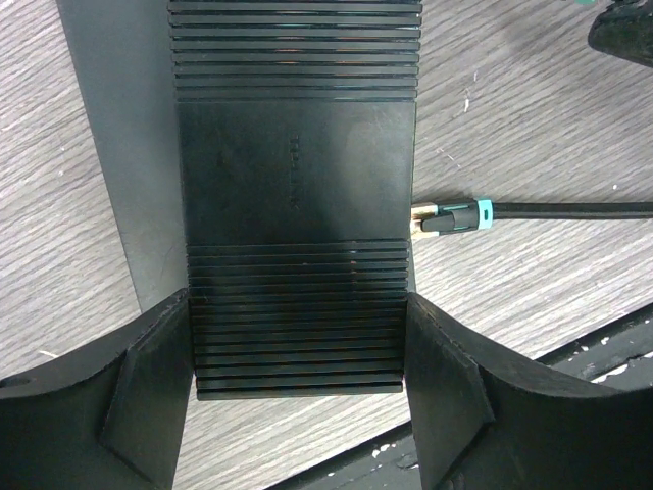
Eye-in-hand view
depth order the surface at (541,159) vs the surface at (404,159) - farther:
the surface at (541,159)
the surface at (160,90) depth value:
13.6 cm
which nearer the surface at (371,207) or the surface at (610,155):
the surface at (371,207)
